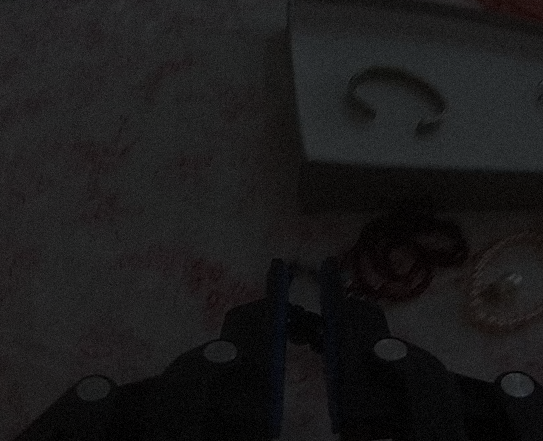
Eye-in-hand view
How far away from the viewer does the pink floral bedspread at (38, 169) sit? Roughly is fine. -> about 21 cm
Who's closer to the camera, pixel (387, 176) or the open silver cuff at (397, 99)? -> pixel (387, 176)
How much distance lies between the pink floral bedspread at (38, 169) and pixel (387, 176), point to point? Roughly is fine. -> about 19 cm
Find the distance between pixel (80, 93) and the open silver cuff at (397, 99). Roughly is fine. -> about 22 cm
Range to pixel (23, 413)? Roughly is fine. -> about 13 cm
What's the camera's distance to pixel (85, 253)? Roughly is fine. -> about 18 cm
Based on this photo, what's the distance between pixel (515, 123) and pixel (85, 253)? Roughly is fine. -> about 28 cm
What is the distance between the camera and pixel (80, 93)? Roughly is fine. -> about 25 cm
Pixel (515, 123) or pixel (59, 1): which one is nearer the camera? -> pixel (515, 123)
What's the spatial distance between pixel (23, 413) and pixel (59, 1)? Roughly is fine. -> about 40 cm
